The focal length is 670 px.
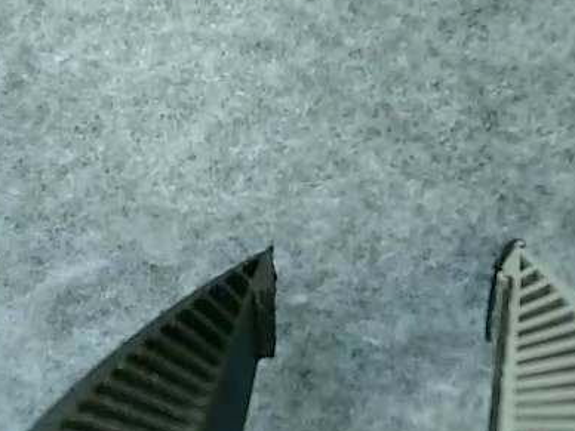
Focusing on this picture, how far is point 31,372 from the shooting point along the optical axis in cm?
14.0

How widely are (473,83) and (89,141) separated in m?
0.078

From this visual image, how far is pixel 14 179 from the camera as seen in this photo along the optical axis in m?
0.143

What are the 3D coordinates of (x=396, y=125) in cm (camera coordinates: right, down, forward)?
(2.1, -1.7, 12.6)

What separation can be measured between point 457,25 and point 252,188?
0.050 m

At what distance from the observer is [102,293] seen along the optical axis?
0.137 meters

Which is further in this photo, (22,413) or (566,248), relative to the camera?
(22,413)

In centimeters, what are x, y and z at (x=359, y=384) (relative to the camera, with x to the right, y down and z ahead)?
(1.3, 3.1, 12.6)

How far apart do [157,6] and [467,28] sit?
2.49 inches

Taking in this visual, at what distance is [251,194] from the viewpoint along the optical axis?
132 millimetres

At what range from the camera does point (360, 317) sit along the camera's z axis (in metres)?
0.126

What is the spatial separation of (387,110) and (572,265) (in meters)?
0.044

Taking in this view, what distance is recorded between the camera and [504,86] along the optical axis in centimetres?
12.2

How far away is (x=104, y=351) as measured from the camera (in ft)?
0.449

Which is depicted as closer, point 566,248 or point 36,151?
point 566,248

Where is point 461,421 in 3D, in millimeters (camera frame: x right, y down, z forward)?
(31, 37, 122)

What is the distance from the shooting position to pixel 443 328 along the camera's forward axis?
0.123 m

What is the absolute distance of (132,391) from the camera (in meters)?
0.090

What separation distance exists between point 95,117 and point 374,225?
0.062 meters

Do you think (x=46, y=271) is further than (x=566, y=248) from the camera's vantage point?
Yes
